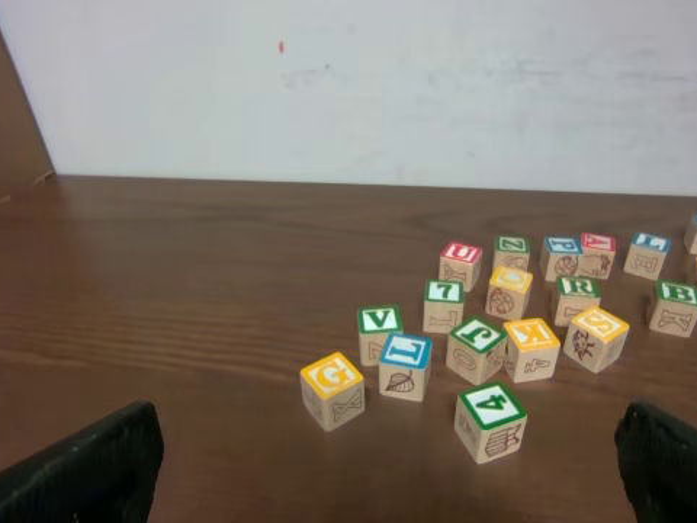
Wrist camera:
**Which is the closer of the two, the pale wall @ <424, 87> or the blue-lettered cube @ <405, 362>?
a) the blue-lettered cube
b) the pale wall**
a) the blue-lettered cube

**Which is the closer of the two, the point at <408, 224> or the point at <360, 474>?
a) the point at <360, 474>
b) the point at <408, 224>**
a) the point at <360, 474>

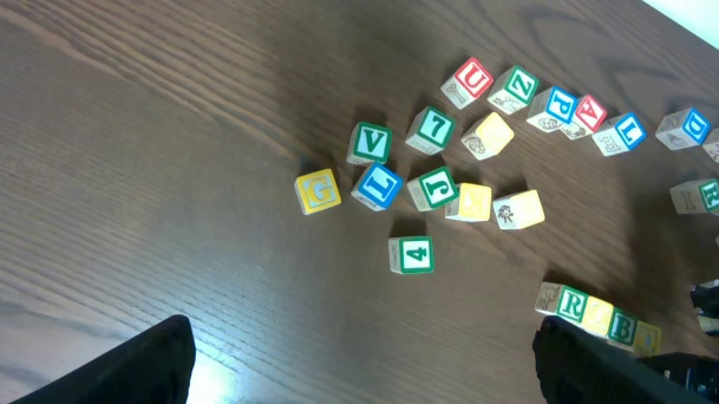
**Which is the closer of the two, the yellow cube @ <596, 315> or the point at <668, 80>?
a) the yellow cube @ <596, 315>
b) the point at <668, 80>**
a) the yellow cube @ <596, 315>

